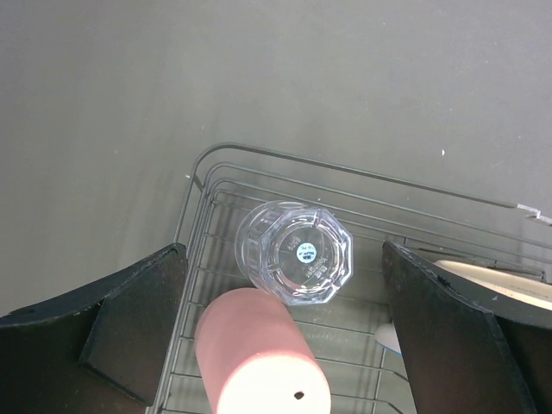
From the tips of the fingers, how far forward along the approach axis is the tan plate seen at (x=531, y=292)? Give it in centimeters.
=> 1.5 cm
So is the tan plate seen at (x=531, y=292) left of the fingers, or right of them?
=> right
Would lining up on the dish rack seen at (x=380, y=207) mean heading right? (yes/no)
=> yes
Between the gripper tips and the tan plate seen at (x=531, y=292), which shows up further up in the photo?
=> the gripper tips
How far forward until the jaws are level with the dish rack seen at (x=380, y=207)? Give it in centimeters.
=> 14.8 cm
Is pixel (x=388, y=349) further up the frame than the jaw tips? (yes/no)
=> no
